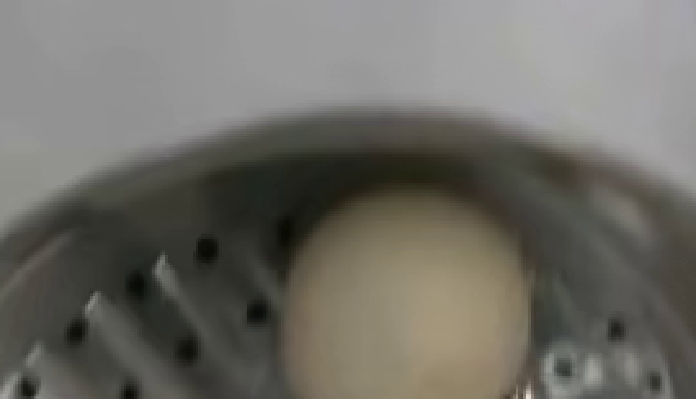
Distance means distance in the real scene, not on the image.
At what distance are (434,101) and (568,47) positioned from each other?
74 millimetres

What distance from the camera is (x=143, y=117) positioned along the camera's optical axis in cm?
40.5

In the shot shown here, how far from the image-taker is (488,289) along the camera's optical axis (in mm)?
241

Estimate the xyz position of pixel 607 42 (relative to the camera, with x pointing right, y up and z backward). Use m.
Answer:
(0.130, 0.078, -0.436)

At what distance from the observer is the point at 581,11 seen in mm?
434

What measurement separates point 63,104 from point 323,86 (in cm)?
12.3

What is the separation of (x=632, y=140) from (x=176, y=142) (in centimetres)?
23.0

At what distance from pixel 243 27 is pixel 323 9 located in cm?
3.9

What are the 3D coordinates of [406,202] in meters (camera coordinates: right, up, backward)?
(0.016, -0.001, -0.243)

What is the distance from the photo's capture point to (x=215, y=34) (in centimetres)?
40.8

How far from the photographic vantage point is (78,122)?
0.40m

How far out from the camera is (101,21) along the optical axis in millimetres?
399

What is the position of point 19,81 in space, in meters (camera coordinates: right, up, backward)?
(-0.152, 0.054, -0.394)

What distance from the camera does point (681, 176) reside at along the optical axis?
445 mm

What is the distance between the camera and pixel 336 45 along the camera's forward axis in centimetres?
41.8

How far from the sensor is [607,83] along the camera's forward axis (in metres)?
0.44

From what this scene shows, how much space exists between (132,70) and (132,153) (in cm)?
3.8

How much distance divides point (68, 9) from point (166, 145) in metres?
0.08
